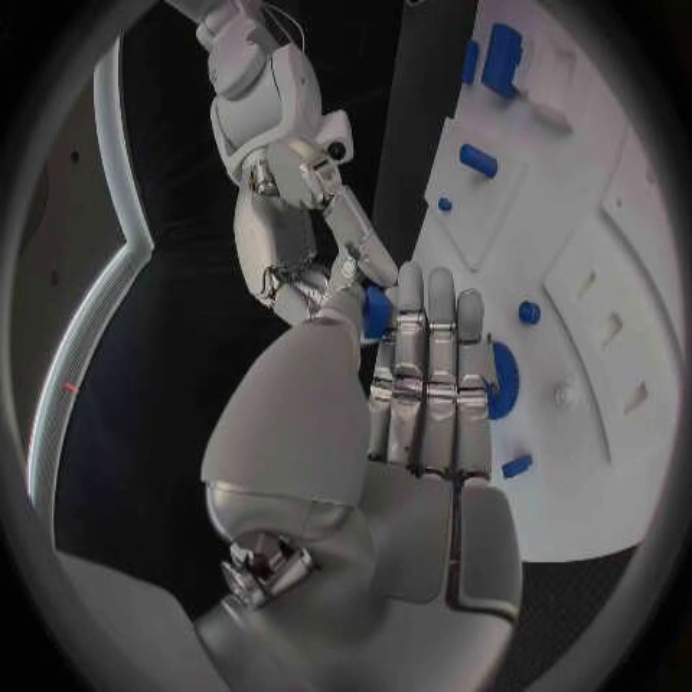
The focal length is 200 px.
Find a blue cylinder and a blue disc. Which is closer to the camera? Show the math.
Blue cylinder: at (472, 157), depth ≈ 11.2 cm
Blue disc: at (500, 404), depth ≈ 13.9 cm
Depths: 11.2 < 13.9
Closer to the camera: blue cylinder
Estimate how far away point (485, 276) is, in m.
0.164
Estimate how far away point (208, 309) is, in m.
0.875
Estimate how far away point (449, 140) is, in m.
0.170
